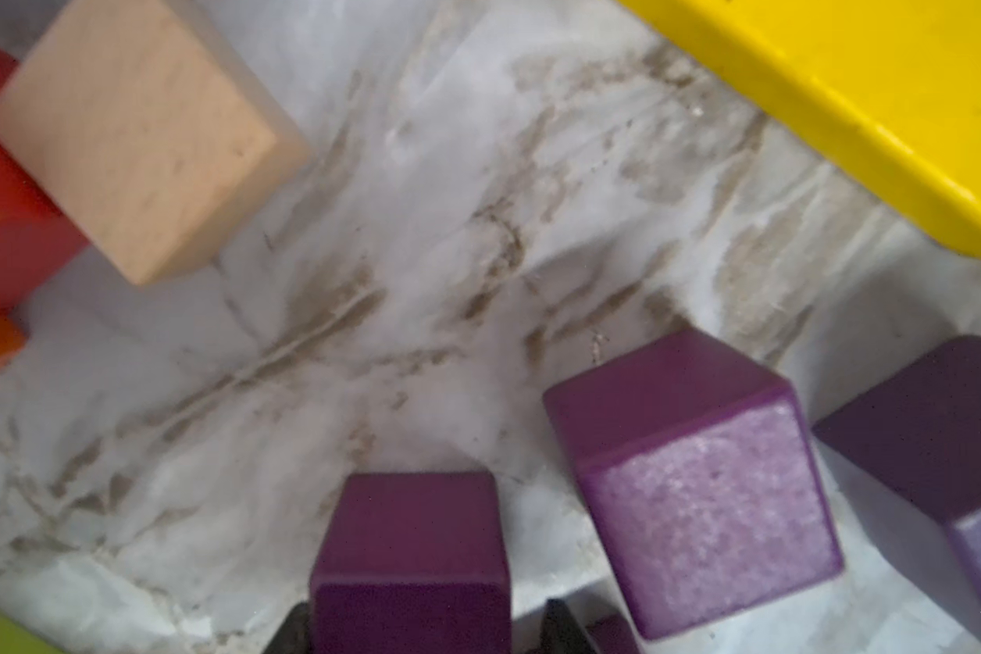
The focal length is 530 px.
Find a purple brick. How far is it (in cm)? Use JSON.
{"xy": [410, 583], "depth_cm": 7.3}
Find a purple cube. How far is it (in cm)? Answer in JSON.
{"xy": [681, 430], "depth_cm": 7.2}
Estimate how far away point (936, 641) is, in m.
0.105
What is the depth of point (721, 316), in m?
0.092
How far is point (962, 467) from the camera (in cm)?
7.5
